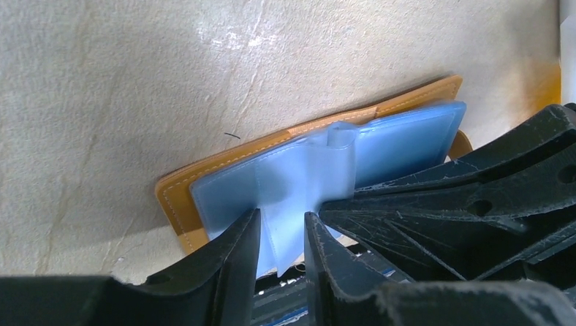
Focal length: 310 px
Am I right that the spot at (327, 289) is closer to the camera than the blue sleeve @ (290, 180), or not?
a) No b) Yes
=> b
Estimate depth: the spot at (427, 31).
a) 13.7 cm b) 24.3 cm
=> a
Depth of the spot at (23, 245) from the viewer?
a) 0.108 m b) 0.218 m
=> a
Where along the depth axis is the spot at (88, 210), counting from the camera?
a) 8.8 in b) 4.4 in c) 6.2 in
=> b
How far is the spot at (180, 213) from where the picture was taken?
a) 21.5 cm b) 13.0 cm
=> b
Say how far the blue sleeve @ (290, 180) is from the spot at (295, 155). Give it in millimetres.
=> 15 mm
